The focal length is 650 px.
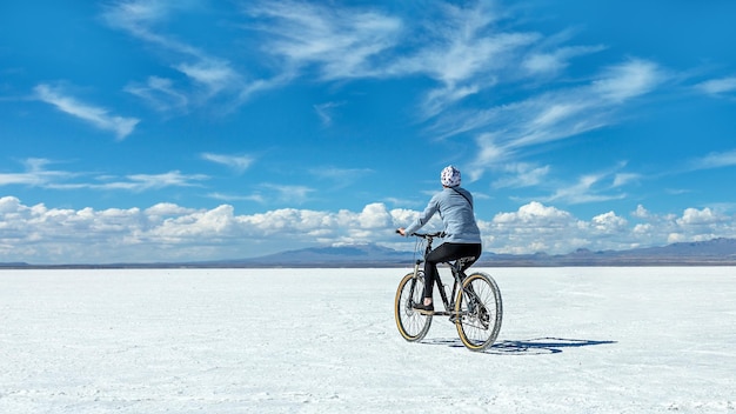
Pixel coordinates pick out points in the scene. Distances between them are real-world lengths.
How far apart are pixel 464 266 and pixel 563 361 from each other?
1.56 meters

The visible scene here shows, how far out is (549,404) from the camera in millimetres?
4980

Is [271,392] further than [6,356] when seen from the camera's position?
No

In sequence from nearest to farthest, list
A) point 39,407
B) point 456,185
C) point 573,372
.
1. point 39,407
2. point 573,372
3. point 456,185

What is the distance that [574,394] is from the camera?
529cm

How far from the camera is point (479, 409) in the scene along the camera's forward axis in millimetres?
4781

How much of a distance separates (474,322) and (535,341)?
1271 millimetres

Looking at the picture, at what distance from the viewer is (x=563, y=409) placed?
15.7ft

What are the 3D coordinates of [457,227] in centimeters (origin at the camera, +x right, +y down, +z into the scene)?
(105, 24, 758)

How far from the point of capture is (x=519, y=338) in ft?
28.5

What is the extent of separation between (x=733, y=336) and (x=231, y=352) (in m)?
6.64

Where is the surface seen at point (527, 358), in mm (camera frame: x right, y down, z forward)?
(1743, 1653, 7102)

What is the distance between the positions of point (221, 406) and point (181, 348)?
3.14 metres

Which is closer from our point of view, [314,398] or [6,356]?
[314,398]

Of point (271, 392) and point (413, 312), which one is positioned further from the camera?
point (413, 312)

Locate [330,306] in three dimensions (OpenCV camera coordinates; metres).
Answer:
(-0.78, 2.09, 13.64)

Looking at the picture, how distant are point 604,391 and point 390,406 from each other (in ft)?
6.15

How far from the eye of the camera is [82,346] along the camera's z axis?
809cm

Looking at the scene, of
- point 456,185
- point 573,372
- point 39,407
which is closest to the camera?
point 39,407

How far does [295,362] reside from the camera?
6.85 m

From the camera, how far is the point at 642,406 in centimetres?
493

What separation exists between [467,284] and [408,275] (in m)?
1.21

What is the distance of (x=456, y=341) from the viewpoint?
844 centimetres
